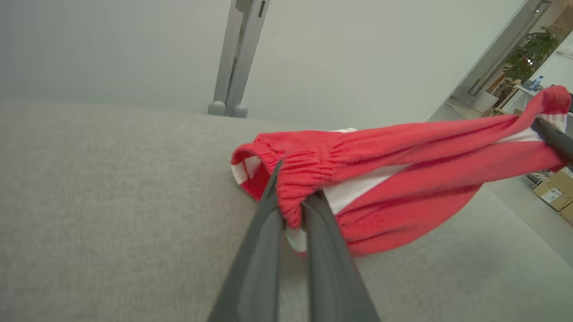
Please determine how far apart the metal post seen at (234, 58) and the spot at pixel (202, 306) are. Just about 20.6 in.
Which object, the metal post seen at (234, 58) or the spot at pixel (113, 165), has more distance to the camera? Looks like the metal post seen at (234, 58).
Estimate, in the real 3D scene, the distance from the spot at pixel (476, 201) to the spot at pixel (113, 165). The distance is about 22.1 in.
